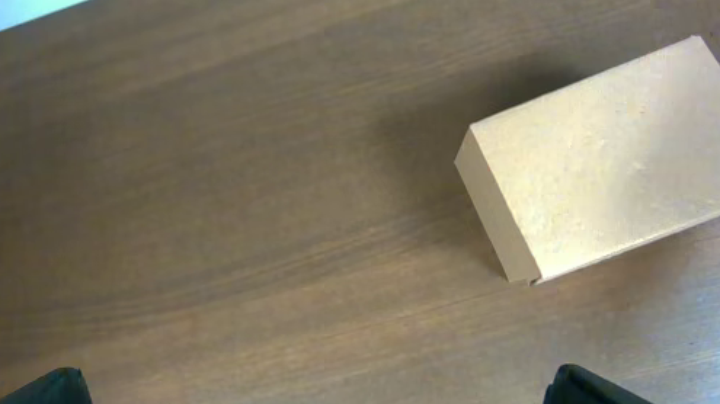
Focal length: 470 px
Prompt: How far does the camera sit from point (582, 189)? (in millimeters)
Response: about 378 millimeters

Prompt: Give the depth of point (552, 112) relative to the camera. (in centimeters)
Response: about 39.7 centimeters

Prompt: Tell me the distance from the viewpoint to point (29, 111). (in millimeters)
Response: about 555 millimeters

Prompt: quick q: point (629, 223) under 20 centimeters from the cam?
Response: no

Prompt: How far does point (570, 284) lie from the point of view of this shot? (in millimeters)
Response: about 460 millimeters

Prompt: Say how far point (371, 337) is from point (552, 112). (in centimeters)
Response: about 25.9 centimeters

